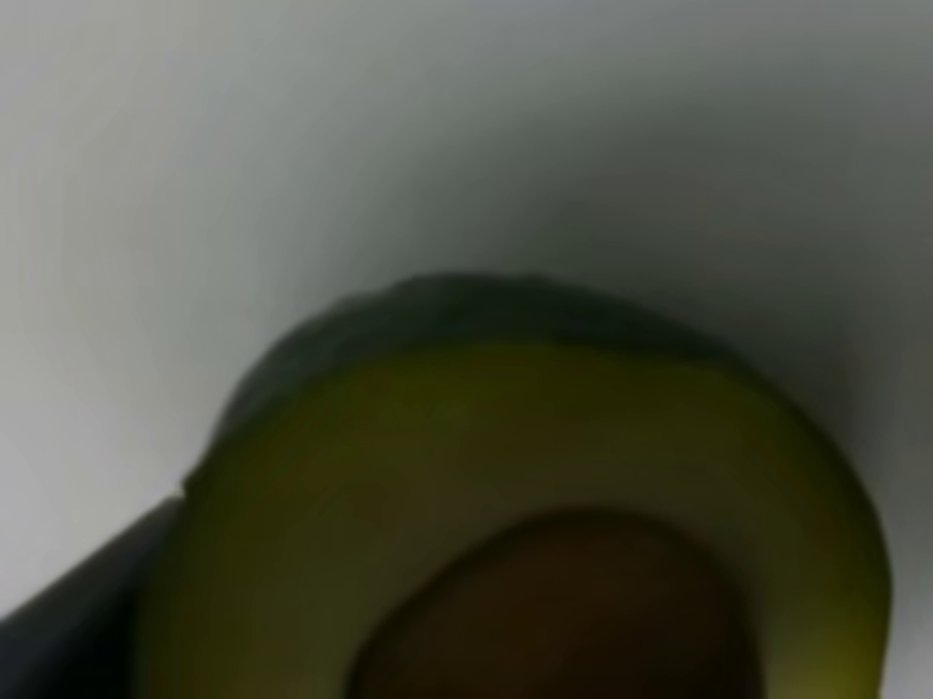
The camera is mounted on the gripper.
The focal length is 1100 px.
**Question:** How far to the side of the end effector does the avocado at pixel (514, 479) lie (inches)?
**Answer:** left 0.4 in

